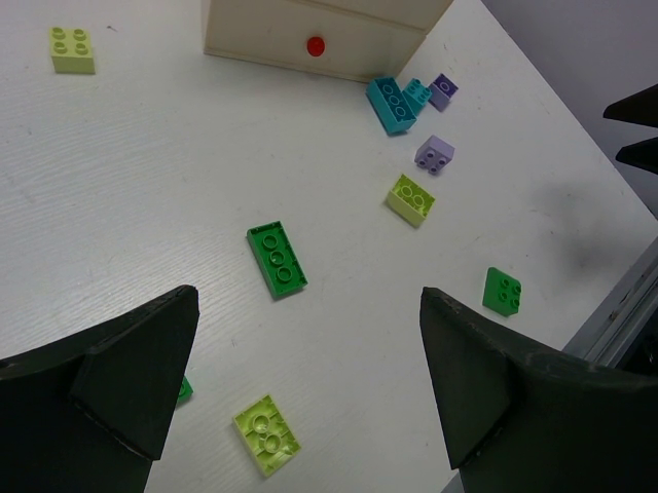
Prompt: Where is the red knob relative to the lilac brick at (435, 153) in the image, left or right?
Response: Left.

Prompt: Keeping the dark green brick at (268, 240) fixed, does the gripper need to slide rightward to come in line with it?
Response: No.

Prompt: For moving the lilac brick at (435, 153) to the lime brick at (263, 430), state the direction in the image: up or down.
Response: Down.

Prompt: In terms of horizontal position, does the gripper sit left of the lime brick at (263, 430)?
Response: No.

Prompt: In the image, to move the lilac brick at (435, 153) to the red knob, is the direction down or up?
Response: Up.

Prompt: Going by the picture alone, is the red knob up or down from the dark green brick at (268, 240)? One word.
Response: Up.

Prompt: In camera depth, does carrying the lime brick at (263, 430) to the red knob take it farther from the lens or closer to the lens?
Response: Farther.

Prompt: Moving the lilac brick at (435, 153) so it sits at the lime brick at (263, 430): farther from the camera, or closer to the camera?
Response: Closer.

